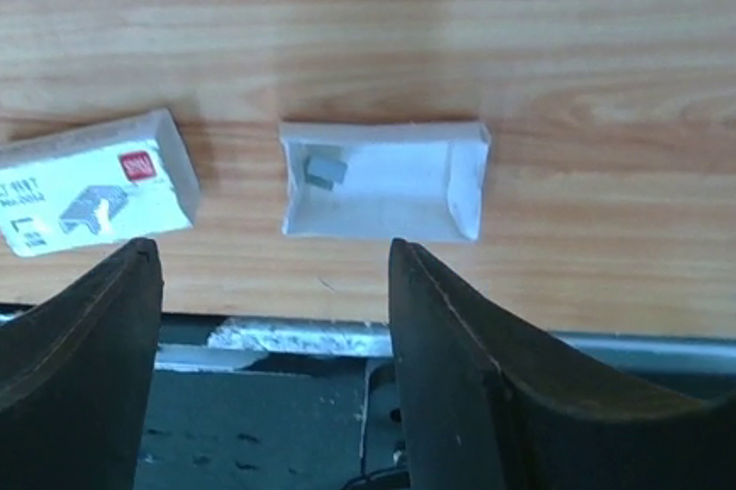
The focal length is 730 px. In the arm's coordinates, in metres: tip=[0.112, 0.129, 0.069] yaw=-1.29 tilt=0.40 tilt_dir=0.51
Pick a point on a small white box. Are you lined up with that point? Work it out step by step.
Small white box: pixel (83, 185)
Going straight down, the gripper lands at: (275, 138)
Gap right in the image ≈ -0.050 m
Gap up in the image ≈ -0.008 m
Image right, in the arm's axes = (cos(yaw), sin(yaw)) = (cos(-1.29), sin(-1.29)) = (0.277, -0.961)
Image up, in the arm's axes = (-sin(yaw), cos(yaw)) = (0.961, 0.277)
Move = gap right × image right + gap up × image up = -0.050 × (0.277, -0.961) + (-0.008) × (0.961, 0.277) = (-0.022, 0.046) m
New position = tip + move = (0.112, 0.129) + (-0.022, 0.046) = (0.090, 0.175) m
Length of the move = √((-0.022)² + 0.046²) = 0.051 m
Lined up (within 0.02 m)? 0.051 ≥ 0.02, so no
